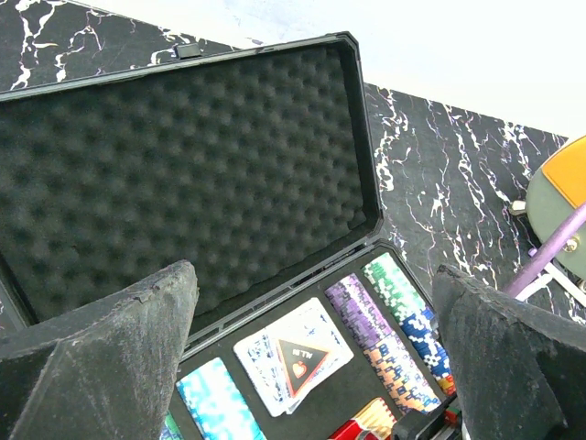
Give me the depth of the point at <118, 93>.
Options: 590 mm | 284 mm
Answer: 284 mm
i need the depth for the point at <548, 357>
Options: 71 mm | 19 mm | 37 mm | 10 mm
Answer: 71 mm
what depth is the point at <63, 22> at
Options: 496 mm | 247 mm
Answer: 496 mm
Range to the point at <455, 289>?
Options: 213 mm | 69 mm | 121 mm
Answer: 121 mm
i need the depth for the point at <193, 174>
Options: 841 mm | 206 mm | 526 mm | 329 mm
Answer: 329 mm
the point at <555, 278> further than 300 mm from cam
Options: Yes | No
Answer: Yes
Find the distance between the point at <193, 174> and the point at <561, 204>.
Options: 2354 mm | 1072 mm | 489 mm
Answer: 489 mm
